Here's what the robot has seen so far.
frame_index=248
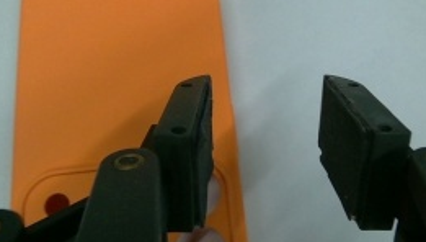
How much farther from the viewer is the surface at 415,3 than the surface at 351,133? 8.0 cm
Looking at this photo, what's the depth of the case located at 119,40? 13.6 cm
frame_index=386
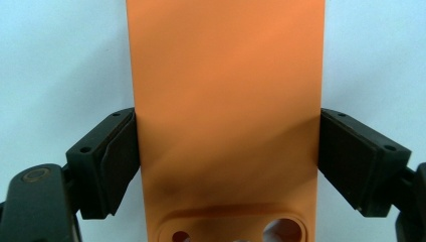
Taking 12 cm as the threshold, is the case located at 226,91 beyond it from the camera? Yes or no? No
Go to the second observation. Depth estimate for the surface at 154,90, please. 8.1 cm
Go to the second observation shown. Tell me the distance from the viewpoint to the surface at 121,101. 10.0 cm
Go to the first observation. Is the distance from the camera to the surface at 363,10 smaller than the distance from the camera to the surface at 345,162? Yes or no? No
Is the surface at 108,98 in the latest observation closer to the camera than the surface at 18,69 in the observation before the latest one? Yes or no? Yes
